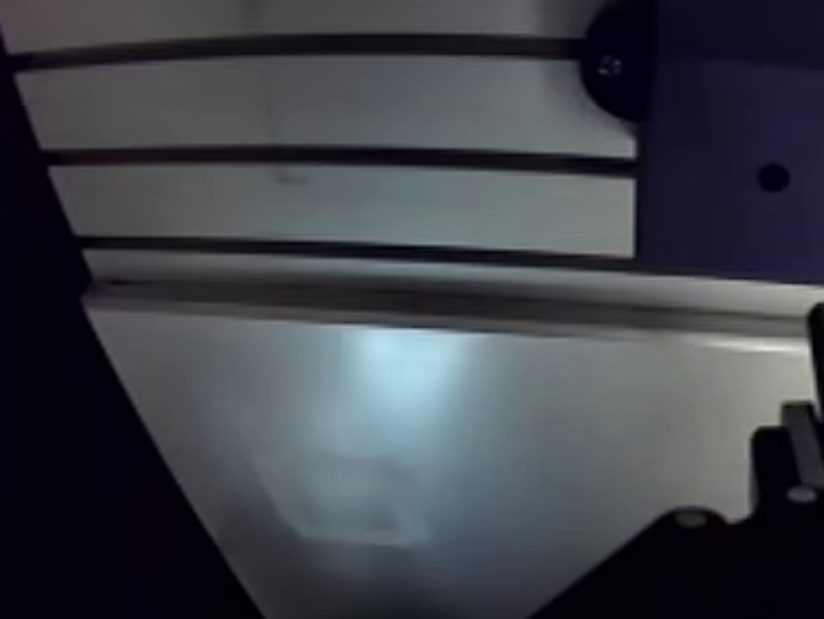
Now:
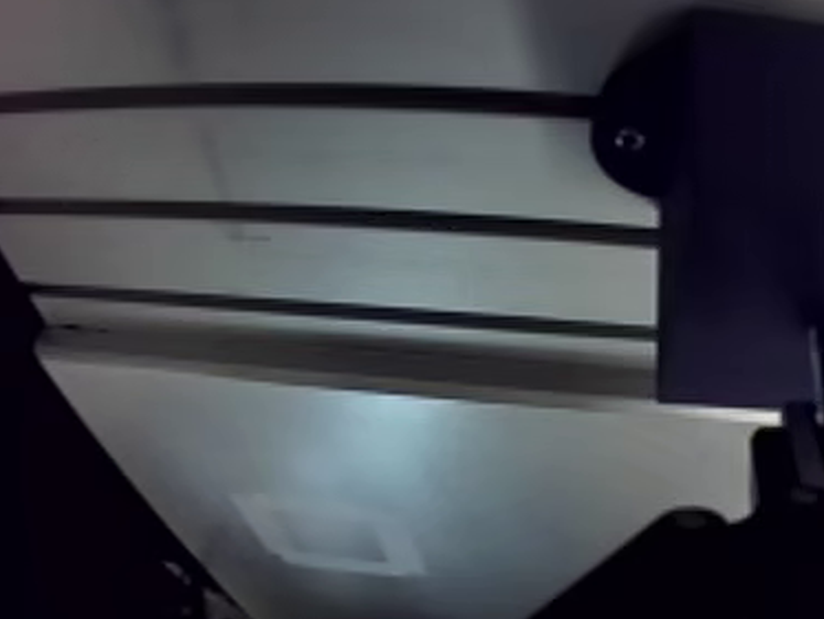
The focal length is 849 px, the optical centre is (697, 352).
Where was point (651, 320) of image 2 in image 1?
[629, 250]
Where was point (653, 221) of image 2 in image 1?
[631, 153]
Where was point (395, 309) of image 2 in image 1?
[414, 250]
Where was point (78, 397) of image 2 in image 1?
[115, 349]
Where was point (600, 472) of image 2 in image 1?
[595, 412]
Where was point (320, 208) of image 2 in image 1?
[355, 151]
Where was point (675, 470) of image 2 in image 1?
[663, 408]
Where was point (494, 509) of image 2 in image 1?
[498, 461]
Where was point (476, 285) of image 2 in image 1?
[487, 219]
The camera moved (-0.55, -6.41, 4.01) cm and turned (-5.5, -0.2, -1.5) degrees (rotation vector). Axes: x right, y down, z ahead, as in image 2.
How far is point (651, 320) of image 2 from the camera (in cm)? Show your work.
In image 1: (629, 250)
Lens distortion: small
Corrected for the turn = (629, 250) rotated by (5.5, 0.2, 1.5) degrees = (635, 164)
Parallax in y = 164 - 320 = -156 px
Pixels from centre = 164 - 352 = -188 px
Depth = (focal length * move down - pixels from centre * move ahead) / parallax = (849 * (-6.41) - (-188) * 4.01) / (-156) = (-5442.09 - (-753.88)) / (-156) = -4688.21 / (-156) = 30.1 cm
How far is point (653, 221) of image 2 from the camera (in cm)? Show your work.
In image 1: (631, 153)
Lens distortion: small
Corrected for the turn = (631, 153) rotated by (5.5, 0.2, 1.5) degrees = (639, 63)
Parallax in y = 63 - 221 = -158 px
Pixels from centre = 63 - 352 = -289 px
Depth = (focal length * move down - pixels from centre * move ahead) / parallax = (849 * (-6.41) - (-289) * 4.01) / (-158) = (-5442.09 - (-1158.89)) / (-158) = -4283.2 / (-158) = 27.1 cm
